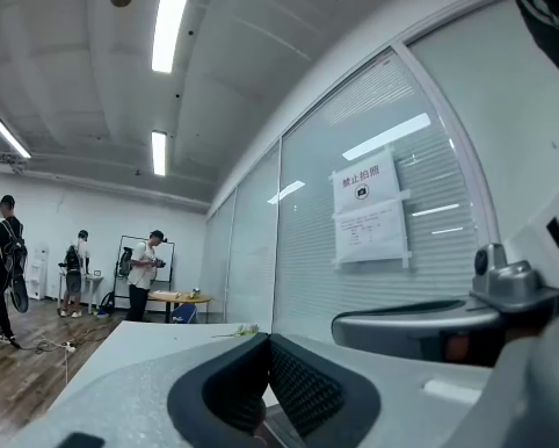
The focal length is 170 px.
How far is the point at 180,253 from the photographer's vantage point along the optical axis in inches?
150.02

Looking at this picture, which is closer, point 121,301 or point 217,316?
point 217,316

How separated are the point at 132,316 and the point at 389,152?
321.1 centimetres

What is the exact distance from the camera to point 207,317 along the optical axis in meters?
2.667

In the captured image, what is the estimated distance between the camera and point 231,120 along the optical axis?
2795 mm

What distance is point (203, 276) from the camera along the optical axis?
11.339 feet

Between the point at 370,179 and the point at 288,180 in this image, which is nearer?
the point at 370,179

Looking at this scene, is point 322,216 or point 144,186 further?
point 144,186

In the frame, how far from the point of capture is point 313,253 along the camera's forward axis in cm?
94.1

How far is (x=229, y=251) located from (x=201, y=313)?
2.086 meters

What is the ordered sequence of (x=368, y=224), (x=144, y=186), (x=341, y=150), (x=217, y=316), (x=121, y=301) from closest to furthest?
(x=368, y=224)
(x=341, y=150)
(x=217, y=316)
(x=121, y=301)
(x=144, y=186)

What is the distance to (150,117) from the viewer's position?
2.565 m

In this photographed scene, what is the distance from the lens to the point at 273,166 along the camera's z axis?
5.253ft

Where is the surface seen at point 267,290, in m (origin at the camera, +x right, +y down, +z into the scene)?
(-0.088, 0.492, 1.230)

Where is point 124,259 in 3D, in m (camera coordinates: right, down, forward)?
(-2.279, 0.456, 2.011)

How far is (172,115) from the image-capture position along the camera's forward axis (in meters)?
2.634

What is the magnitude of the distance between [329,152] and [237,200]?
1571mm

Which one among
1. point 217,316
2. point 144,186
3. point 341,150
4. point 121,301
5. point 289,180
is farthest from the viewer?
point 144,186

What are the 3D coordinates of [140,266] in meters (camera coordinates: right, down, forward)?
(-1.921, 0.539, 1.976)

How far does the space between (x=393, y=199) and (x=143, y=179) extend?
4.853 meters

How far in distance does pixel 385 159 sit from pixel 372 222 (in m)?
0.280

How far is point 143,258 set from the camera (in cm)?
201.4

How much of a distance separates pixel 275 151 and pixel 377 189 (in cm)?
115.8
